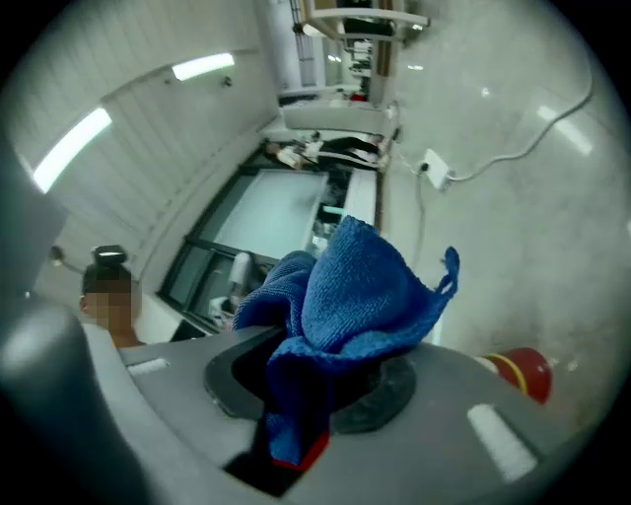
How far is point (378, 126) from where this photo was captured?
1972 mm

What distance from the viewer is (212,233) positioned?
2.015 metres

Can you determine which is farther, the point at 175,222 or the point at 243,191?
the point at 243,191

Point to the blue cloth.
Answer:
(345, 287)

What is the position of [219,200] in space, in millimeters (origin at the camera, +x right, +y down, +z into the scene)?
(-1616, -835, 2262)

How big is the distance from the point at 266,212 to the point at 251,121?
2.540 meters

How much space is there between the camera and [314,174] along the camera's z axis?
2276 mm

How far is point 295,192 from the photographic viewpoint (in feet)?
7.001

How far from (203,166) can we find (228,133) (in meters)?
0.861

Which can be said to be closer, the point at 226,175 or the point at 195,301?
the point at 195,301

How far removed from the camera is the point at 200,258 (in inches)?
72.11

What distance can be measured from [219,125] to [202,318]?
3.071 meters

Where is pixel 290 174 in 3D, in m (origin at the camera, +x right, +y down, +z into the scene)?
(-0.381, -1.257, 2.329)

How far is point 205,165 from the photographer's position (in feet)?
6.648

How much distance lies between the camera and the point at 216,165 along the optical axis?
208.7 cm

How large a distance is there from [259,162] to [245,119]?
112.9cm

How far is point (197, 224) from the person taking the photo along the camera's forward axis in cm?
202.1
